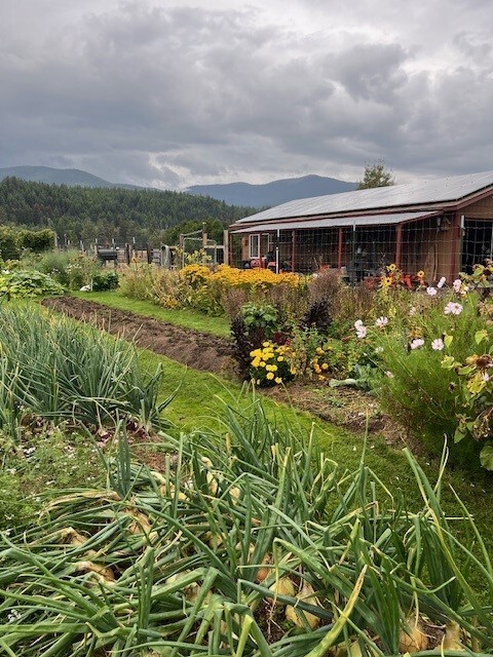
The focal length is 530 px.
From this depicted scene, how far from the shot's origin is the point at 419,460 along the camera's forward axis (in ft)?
12.4

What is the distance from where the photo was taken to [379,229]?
67.1ft

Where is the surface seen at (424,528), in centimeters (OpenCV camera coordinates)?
(46, 52, 138)

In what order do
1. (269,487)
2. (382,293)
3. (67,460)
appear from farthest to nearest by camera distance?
(382,293) → (67,460) → (269,487)

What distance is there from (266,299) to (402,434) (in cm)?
599

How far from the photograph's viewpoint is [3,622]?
5.00 feet

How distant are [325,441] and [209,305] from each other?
7.87 m

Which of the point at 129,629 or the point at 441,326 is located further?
the point at 441,326

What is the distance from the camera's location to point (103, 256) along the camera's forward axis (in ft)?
90.1

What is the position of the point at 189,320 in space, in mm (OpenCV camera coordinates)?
(-1149, -155, 10695)

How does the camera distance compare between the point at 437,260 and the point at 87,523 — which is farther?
the point at 437,260

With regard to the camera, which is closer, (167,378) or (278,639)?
(278,639)

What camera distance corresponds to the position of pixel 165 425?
139 inches

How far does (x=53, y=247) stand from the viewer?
27.4m

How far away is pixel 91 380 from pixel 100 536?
1.72 meters

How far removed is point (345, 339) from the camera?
6422mm

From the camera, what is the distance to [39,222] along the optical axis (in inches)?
2763

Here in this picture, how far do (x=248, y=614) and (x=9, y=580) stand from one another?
2.76 ft

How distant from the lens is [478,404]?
3064mm

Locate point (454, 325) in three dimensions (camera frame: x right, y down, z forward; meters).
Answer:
(1.45, -0.02, 3.69)

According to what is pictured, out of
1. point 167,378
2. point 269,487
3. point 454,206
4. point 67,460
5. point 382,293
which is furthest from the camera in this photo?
point 454,206

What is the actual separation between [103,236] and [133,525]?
6894cm

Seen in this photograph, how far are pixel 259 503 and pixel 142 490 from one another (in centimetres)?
71
